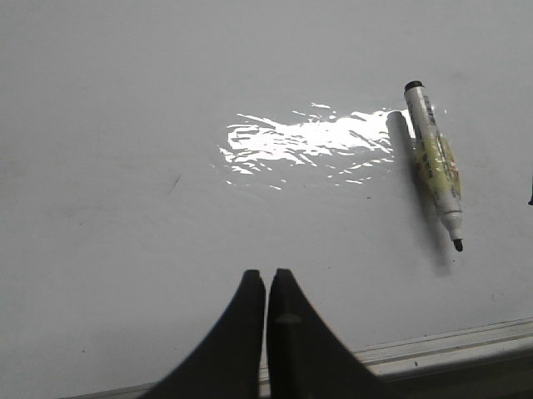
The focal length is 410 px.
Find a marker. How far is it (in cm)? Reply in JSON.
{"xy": [435, 164], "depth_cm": 28.6}
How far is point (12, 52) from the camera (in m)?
0.307
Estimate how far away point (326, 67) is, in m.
0.336
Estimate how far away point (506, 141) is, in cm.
32.0
